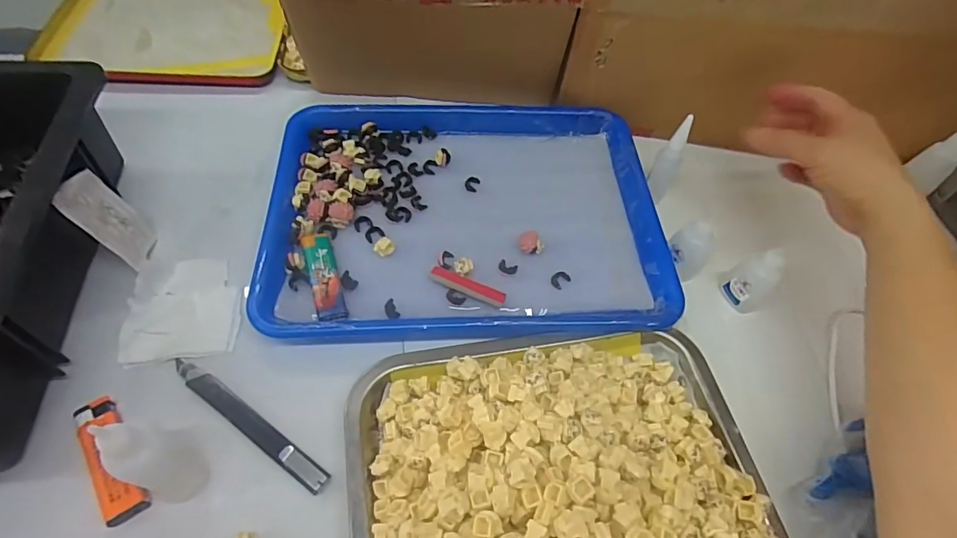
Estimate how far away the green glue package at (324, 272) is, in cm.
38.8
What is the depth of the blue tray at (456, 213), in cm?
43.7
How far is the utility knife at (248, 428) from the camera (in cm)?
33.4
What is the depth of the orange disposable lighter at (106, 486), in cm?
31.2
